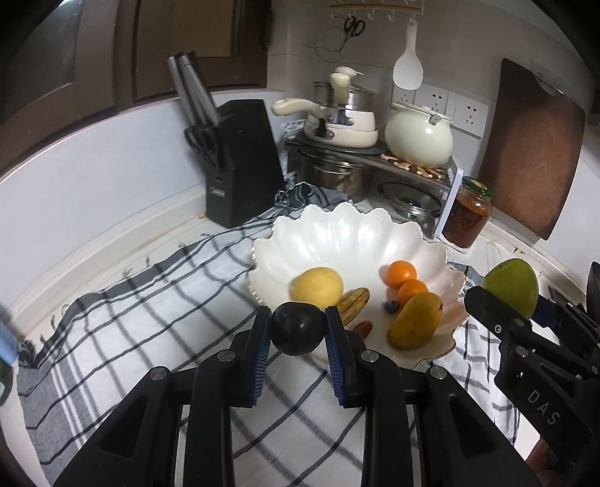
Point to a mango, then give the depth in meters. (416, 320), 0.224 m
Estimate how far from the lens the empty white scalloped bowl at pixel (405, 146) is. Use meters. Not in the image
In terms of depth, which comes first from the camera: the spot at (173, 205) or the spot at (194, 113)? spot at (194, 113)
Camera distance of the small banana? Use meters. 0.265
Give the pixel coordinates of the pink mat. Pink mat not visible
